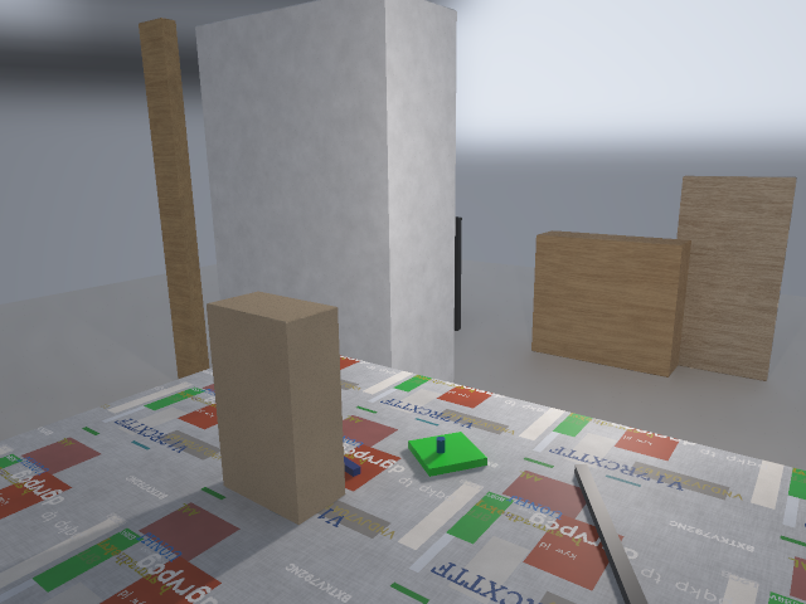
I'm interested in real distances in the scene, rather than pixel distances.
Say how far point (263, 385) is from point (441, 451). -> 8.1 inches.
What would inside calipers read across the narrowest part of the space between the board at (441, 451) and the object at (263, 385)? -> 3.3 inches.
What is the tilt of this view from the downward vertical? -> 76 degrees.
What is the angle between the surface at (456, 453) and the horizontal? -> 0 degrees.
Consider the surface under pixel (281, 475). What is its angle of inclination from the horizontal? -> 90 degrees.
